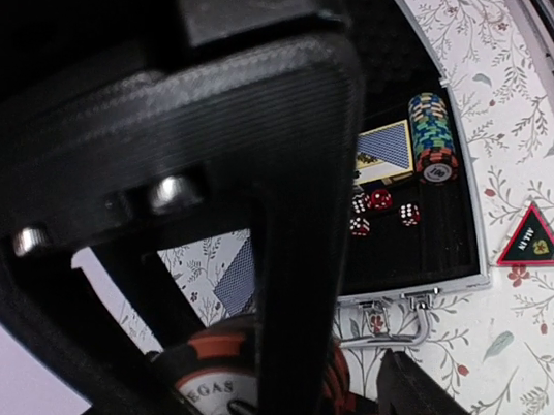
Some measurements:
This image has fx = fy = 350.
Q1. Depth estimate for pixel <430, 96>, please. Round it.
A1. 31cm.

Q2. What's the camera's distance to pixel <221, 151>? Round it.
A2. 4cm.

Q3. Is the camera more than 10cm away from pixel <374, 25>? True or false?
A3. True.

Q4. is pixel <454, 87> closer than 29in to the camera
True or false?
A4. True.

